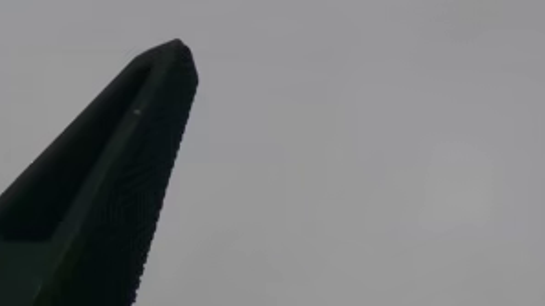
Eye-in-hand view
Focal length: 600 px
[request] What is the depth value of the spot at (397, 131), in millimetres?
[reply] Around 294 mm
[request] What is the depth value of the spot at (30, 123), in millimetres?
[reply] Around 312 mm
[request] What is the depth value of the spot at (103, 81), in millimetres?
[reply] Around 329 mm
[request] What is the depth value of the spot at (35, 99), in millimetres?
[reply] Around 322 mm
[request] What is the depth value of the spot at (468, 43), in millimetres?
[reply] Around 333 mm
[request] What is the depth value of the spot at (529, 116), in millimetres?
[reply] Around 295 mm
